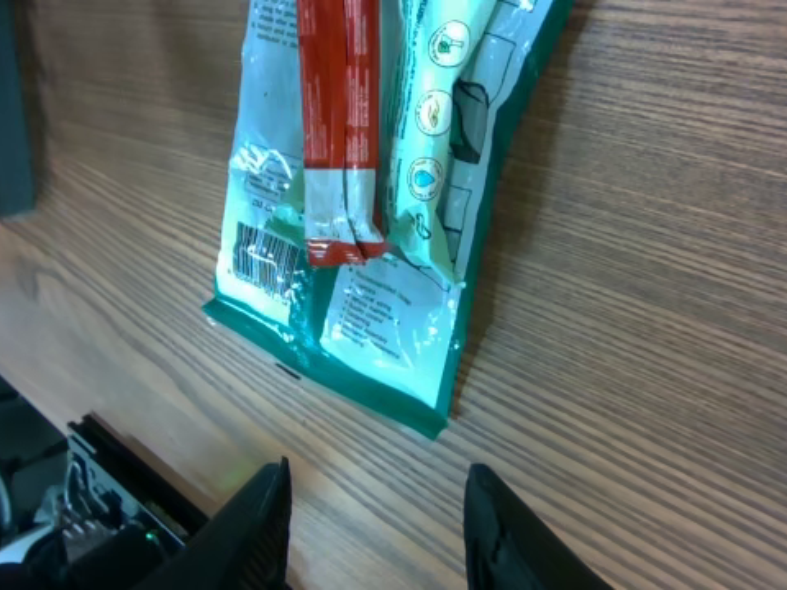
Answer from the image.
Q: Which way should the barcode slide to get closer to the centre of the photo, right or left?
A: Right.
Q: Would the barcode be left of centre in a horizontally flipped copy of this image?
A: No.
